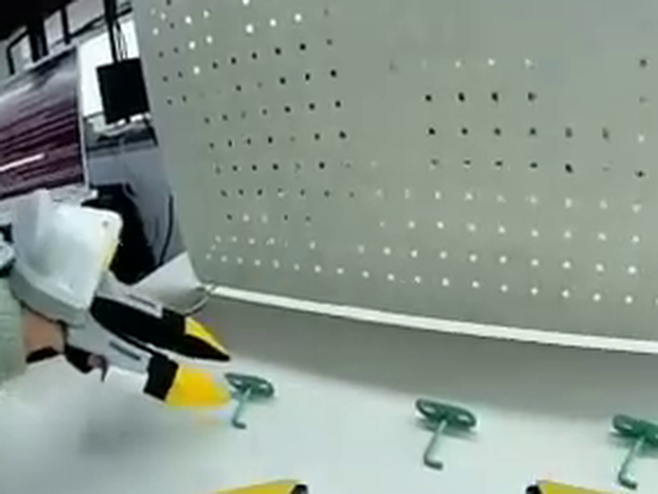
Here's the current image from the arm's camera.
What's the distance from my viewpoint to the spot at x=202, y=216? No need to be exact. Reply in plain English.
Relative to the camera, the spot at x=202, y=216 sits at a depth of 532 millimetres.

How much distance separates the camera from the spot at x=151, y=73? No need to be exact. Reply in plain English.
The camera sees the spot at x=151, y=73 at a depth of 484 millimetres.

distance from the spot at x=202, y=216 to the spot at x=246, y=281? No need to be exact. Reply in plain English.
As the crow flies, the spot at x=202, y=216 to the spot at x=246, y=281 is 87 millimetres.

Can you measure the spot at x=151, y=73 to the spot at x=466, y=19? No need to be exact. Reply in plain English.
The straight-line distance between the spot at x=151, y=73 and the spot at x=466, y=19 is 340 millimetres.

